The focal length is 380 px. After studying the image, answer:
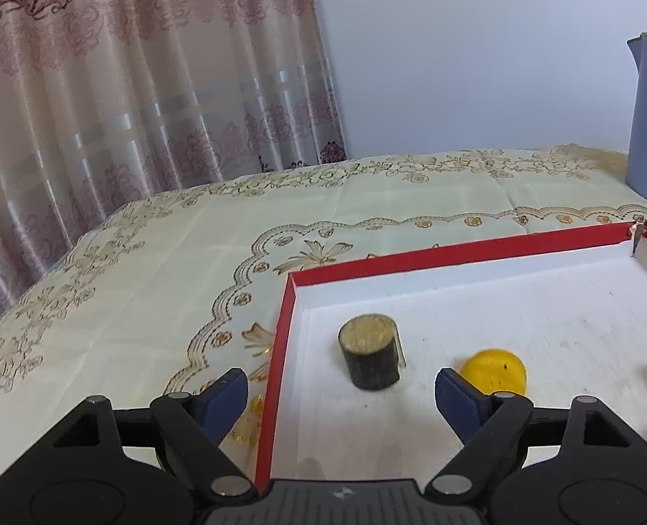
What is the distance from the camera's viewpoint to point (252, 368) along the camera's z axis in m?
0.253

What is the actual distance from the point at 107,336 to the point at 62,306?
0.140 m

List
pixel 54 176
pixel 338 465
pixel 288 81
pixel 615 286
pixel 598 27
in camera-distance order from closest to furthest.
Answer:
pixel 338 465
pixel 615 286
pixel 54 176
pixel 598 27
pixel 288 81

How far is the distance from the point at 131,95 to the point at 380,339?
85.8cm

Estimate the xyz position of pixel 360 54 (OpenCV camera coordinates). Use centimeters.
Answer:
(11.6, -69.8, 112.3)

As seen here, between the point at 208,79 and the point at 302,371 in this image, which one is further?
the point at 208,79

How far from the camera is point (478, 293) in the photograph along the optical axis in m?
0.268

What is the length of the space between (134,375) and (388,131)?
46.17 inches

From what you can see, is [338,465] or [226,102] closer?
[338,465]

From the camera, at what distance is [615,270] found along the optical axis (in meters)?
0.251

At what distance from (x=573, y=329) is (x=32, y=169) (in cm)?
88.4

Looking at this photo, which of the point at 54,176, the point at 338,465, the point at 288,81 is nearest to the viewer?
the point at 338,465

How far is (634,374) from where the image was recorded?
0.171 m

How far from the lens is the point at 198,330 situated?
0.302 meters

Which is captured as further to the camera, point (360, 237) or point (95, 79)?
point (95, 79)

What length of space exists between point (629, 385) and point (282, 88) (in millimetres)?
1198

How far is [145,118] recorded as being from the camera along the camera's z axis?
2.634 feet

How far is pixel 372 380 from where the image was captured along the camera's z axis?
0.208m

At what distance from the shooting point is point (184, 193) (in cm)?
66.4

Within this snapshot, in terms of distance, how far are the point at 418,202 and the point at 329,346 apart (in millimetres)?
244

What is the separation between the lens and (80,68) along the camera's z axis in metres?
0.643

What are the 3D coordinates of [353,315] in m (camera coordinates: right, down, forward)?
(0.022, 0.039, 0.276)

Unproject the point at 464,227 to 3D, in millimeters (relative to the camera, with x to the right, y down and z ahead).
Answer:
(141, -37, 362)
